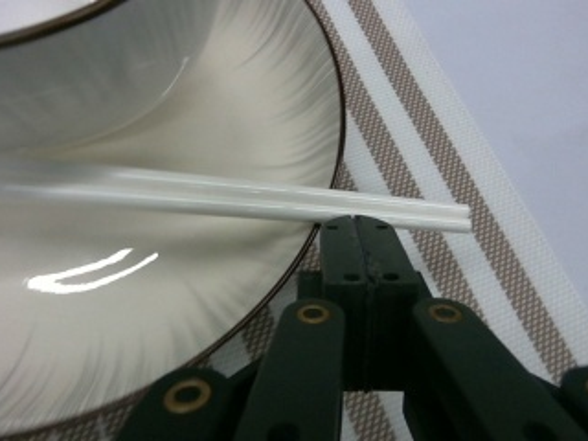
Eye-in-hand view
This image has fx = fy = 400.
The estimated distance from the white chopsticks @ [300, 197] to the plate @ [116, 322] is 6.8 cm.
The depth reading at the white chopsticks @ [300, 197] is 10.1 cm.
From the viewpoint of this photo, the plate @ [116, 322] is 12.1 cm away.
